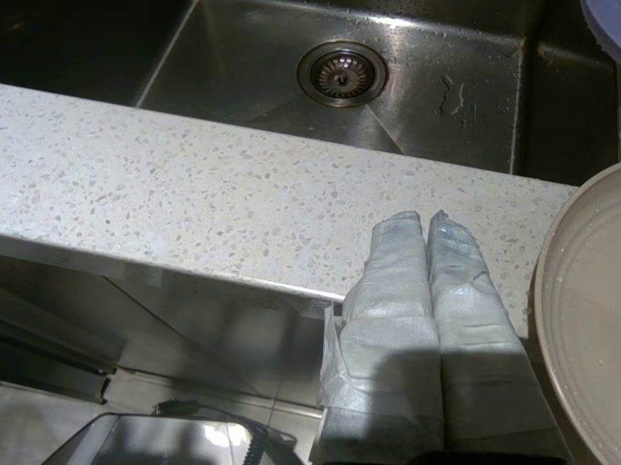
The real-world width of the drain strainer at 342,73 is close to 0.114m.
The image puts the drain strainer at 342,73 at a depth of 0.585m.
